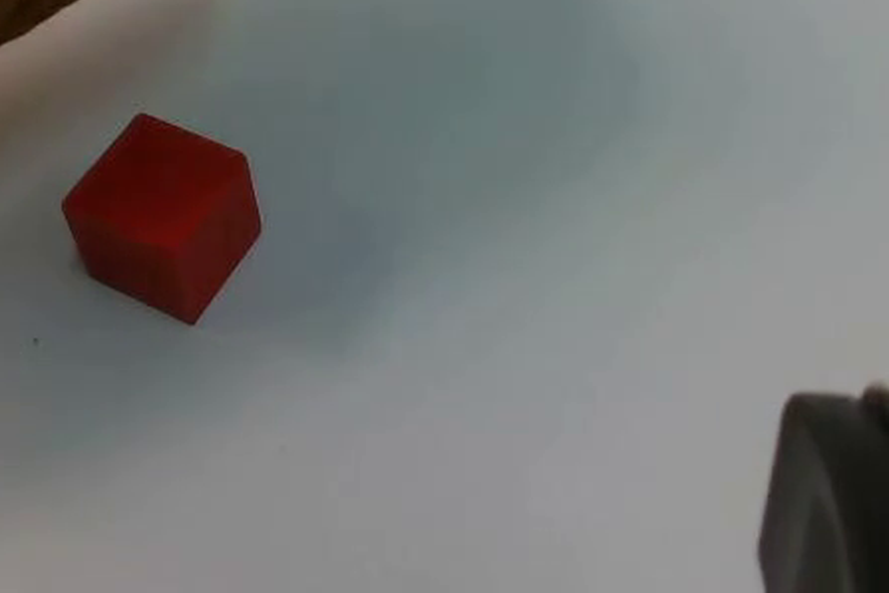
need width of the cube
(in inches) Just the number. -> 2.7
How far back from the lens is the cube? (in inches) Just the number. -> 17.2
